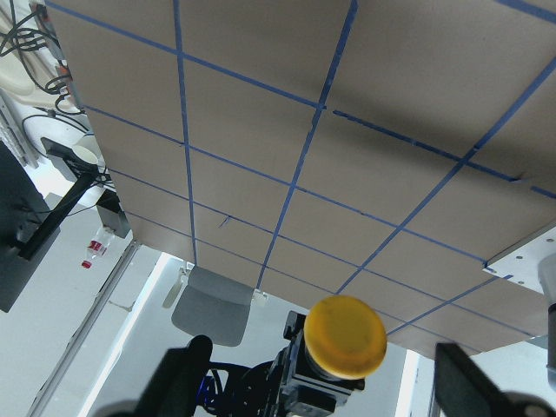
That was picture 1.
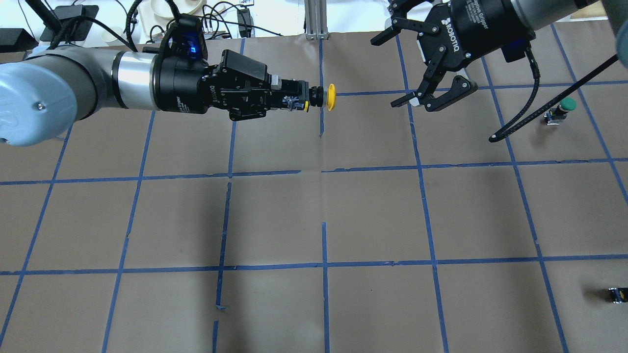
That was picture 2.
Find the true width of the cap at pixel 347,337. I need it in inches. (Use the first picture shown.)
2.1 inches
